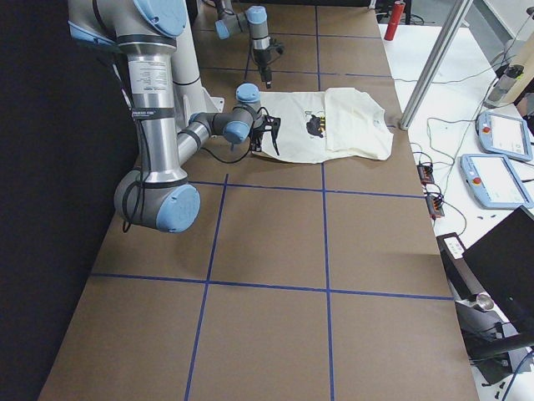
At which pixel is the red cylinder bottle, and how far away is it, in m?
(398, 12), 1.946 m
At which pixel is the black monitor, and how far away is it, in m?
(502, 260), 0.864 m
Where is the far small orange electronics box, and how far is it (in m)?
(425, 171), 1.381 m
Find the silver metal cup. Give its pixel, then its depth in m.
(484, 299), 1.067 m
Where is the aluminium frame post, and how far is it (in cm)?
(456, 14), 102.0 cm
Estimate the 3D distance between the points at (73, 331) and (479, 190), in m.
1.613
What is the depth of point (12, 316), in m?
0.783
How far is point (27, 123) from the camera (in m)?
0.783
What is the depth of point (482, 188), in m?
1.327
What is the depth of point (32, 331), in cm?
86.0
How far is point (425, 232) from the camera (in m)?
1.128
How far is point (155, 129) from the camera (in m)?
0.654
